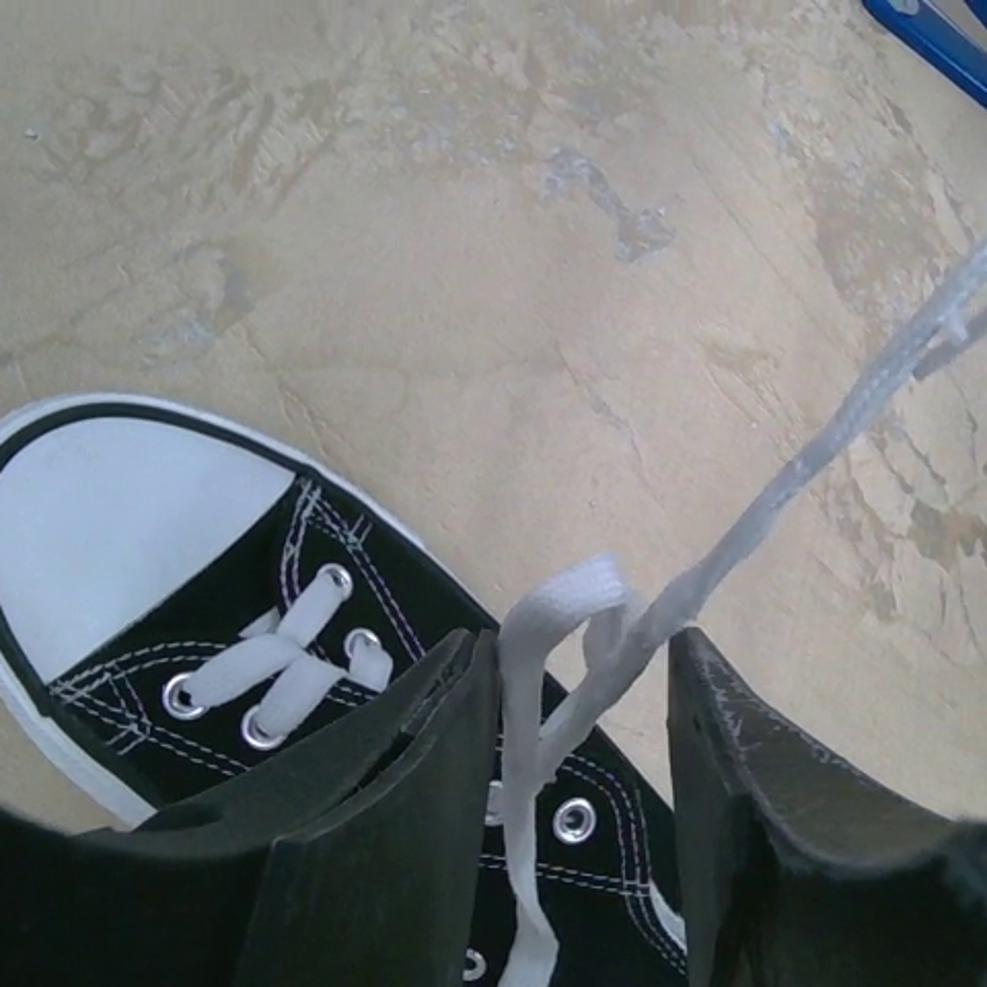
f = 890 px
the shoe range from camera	7.5 inches.
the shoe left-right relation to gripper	Left.
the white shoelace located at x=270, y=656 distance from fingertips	3.1 inches.
